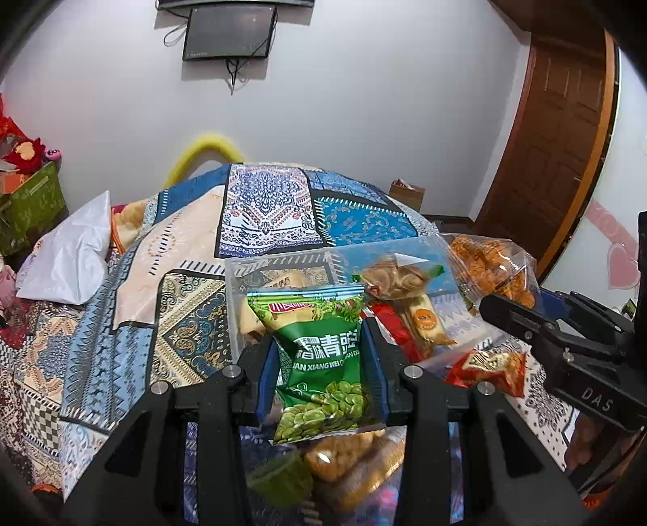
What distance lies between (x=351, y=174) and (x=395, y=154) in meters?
0.32

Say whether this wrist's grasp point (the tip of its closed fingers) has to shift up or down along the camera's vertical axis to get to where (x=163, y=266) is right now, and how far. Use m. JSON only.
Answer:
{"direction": "up", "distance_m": 0.028}

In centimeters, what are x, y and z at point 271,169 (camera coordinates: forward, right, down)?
(52.0, -11.6, -20.5)

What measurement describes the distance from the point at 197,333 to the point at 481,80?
2039 millimetres

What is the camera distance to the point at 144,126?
2.768ft

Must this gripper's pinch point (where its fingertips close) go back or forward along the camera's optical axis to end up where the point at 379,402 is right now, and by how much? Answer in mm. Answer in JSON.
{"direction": "back", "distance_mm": 59}

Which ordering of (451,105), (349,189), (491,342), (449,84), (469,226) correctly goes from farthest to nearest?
(469,226) → (451,105) → (449,84) → (349,189) → (491,342)

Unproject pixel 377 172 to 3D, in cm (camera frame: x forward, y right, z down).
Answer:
(145.7, 33.5, -55.5)

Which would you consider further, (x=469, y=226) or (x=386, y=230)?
(x=469, y=226)

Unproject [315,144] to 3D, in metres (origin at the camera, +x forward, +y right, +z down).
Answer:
(1.233, -0.046, -0.628)

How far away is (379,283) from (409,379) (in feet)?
0.64

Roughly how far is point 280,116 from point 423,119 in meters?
0.88

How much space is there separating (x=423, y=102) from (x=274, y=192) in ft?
4.33

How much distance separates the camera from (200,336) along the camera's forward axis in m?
0.26

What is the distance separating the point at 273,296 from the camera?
100 mm

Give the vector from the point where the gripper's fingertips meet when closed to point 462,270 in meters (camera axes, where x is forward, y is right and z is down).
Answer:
(0.004, 0.084, -0.029)

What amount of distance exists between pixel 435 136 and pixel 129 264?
1716mm

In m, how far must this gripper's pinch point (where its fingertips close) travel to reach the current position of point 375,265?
0.15

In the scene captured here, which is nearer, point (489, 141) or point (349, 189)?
point (349, 189)

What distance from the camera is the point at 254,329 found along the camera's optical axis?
0.21 m

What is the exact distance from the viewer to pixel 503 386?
0.595 feet

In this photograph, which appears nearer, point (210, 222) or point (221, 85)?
point (210, 222)

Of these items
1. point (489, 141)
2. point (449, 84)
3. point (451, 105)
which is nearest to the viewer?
point (449, 84)

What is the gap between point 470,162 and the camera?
159.8 centimetres

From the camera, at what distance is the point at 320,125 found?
1.17m

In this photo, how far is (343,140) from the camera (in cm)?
125.9

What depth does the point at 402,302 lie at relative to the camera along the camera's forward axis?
0.933 ft
